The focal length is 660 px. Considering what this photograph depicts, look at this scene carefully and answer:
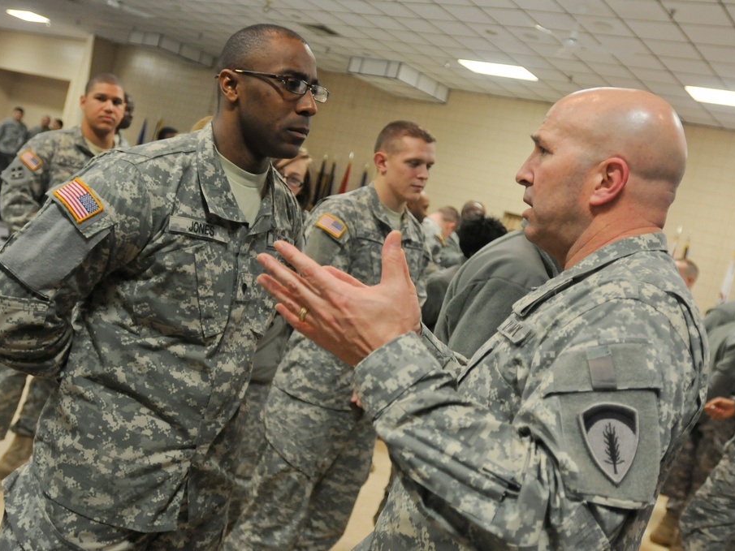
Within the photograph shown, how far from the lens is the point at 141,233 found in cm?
155

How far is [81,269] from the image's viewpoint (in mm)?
1492

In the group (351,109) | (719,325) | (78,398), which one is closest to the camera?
(78,398)

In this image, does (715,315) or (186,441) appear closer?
(186,441)

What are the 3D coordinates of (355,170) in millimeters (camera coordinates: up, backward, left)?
(1874, -11765, 217)

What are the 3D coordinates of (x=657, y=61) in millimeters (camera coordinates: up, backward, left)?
(2192, -6790, -2963)

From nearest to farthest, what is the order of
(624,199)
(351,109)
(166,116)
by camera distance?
(624,199)
(351,109)
(166,116)

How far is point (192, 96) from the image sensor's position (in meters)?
14.2

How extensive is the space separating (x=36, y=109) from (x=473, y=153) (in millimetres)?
13628

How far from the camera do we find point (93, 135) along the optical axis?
3987 mm

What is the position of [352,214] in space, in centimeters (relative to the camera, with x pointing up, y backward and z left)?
(27, -294, 6)

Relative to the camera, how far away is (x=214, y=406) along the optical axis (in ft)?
5.46

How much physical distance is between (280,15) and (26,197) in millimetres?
5968

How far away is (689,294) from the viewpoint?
1.07m

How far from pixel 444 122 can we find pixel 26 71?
12295 mm

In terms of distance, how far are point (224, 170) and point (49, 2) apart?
1267 centimetres

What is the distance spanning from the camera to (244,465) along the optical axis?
115 inches

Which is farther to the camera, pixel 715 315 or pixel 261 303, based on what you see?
pixel 715 315

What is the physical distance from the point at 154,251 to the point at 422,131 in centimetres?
196

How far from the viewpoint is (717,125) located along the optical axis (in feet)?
28.4

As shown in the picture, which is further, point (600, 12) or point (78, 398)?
point (600, 12)

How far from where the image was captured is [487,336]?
1.88 meters

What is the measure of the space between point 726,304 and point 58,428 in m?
4.94
